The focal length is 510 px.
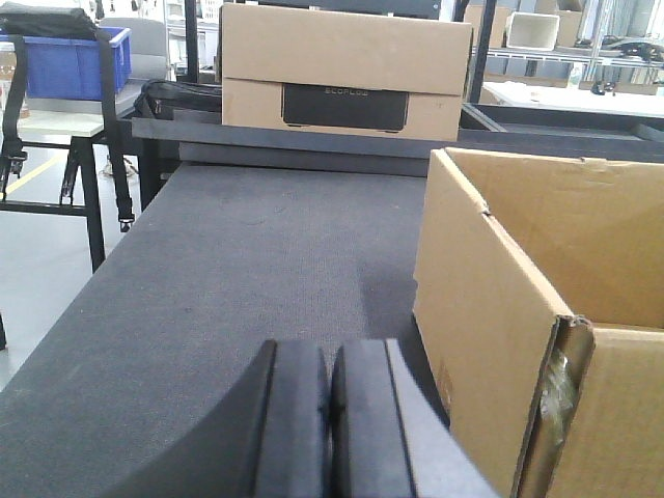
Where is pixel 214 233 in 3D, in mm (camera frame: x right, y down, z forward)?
(-155, 10, 751)

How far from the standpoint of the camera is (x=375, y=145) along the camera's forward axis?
3.299ft

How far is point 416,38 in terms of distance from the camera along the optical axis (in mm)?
960

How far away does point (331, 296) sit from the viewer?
0.61 m

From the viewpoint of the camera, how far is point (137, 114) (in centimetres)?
131.8

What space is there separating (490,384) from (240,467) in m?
0.29

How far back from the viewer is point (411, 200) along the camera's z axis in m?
0.92

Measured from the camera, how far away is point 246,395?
0.08 m

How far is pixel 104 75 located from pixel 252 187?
0.72 m

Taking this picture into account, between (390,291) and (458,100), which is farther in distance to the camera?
(458,100)

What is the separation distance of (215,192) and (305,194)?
16.0cm

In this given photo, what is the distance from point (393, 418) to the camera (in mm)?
76

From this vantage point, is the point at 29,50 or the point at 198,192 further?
the point at 29,50

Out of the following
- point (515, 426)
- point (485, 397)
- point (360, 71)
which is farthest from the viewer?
point (360, 71)

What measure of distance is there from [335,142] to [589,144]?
504 millimetres

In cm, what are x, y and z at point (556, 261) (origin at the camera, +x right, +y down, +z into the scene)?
(25.5, 3.7, 55.0)

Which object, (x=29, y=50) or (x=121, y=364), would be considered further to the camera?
(x=29, y=50)

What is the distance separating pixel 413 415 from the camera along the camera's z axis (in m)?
0.08

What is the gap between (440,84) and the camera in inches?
39.09

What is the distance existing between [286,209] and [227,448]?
787 mm

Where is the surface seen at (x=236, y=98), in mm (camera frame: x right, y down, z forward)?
(-159, -247, 976)

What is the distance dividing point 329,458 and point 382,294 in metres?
0.56

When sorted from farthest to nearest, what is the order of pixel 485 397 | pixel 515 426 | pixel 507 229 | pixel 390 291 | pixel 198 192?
pixel 198 192, pixel 390 291, pixel 507 229, pixel 485 397, pixel 515 426
